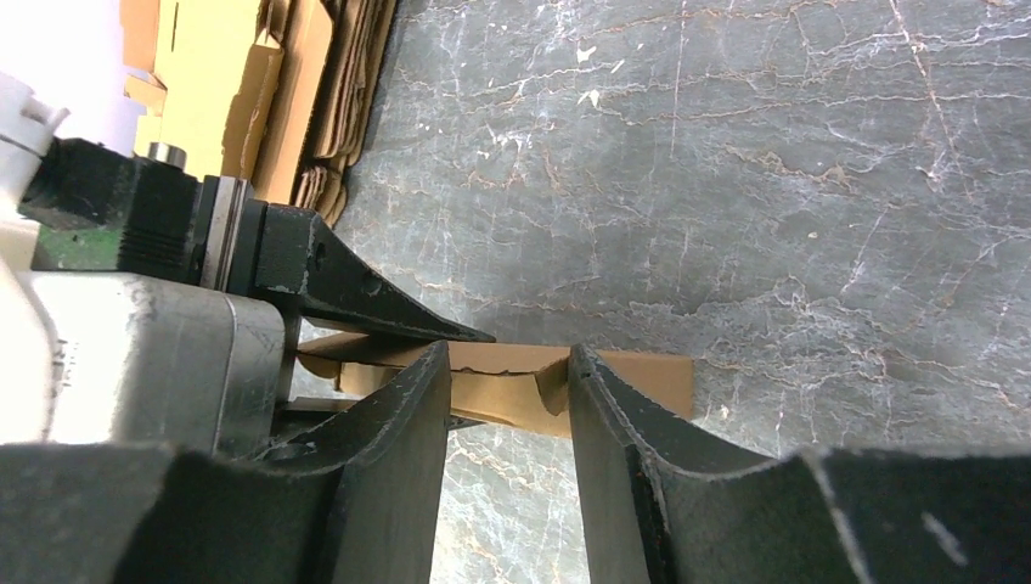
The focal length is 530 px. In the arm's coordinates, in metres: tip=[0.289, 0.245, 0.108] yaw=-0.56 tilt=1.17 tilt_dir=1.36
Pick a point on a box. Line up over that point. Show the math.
Box: pixel (510, 389)
Spot straight below the gripper: (536, 354)
Gap right in the image ≈ -0.008 m
Gap up in the image ≈ -0.011 m
Image right, in the arm's axes = (cos(yaw), sin(yaw)) = (cos(-0.56), sin(-0.56)) = (0.847, -0.531)
Image up, in the arm's axes = (-sin(yaw), cos(yaw)) = (0.531, 0.847)
Move = gap right × image right + gap up × image up = -0.008 × (0.847, -0.531) + (-0.011) × (0.531, 0.847) = (-0.013, -0.005) m
Target = tip + move = (0.289, 0.245) + (-0.013, -0.005) = (0.276, 0.240) m
Length of the move = √((-0.013)² + (-0.005)²) = 0.014 m
Lined up before moving (within 0.02 m)? 0.014 < 0.02, so yes
